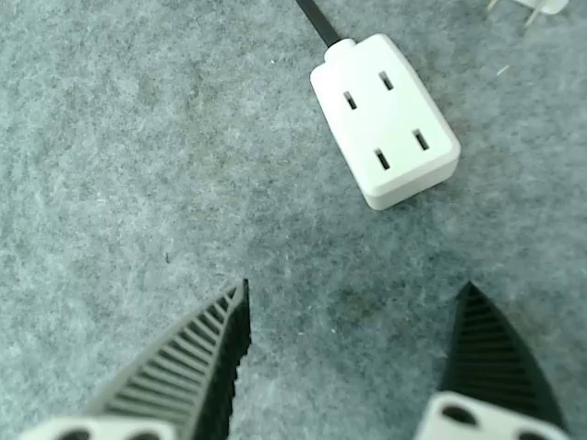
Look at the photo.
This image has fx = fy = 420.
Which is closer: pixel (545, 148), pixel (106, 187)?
pixel (545, 148)
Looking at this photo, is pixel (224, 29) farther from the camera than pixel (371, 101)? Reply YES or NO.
YES
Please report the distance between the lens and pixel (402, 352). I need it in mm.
132 mm
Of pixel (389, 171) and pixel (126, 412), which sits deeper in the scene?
pixel (389, 171)
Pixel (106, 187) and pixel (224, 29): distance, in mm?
80 mm
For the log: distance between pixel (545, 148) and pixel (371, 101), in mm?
55 mm
